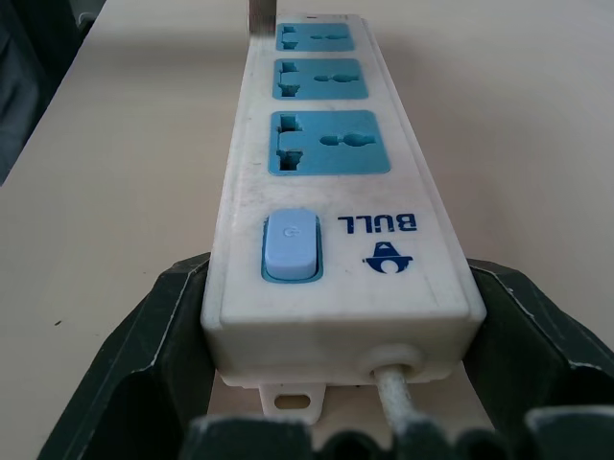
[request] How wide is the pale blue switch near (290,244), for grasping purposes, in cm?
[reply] 1.1 cm
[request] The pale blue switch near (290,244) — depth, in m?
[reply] 0.075 m
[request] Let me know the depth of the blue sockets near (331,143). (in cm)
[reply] 10.9 cm
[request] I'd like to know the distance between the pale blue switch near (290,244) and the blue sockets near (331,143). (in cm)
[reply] 4.5 cm
